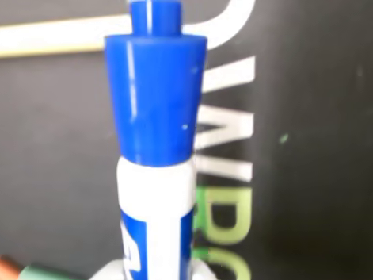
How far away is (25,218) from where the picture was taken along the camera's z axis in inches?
5.37

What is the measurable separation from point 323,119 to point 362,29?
30mm

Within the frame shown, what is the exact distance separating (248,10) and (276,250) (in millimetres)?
105

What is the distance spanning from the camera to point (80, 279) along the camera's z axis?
0.16m

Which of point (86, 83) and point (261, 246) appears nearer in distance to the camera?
point (86, 83)

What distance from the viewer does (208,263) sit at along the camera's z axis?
5.56 inches

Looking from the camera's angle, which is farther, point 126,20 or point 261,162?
point 261,162

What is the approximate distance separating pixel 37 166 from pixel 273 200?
0.11 meters

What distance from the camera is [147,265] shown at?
7.5 cm

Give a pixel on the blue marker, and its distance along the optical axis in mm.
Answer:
[153,179], 64 mm

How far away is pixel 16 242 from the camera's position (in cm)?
14.6

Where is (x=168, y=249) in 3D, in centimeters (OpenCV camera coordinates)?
(-0.5, 2.9, 7.3)

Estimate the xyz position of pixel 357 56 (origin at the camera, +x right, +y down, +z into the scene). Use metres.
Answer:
(0.055, -0.027, 0.092)

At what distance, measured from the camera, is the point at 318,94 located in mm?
98

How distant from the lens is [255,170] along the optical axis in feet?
0.37

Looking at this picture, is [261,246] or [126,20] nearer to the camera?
[126,20]

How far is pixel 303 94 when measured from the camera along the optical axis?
99mm

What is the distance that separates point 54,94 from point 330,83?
0.10 metres
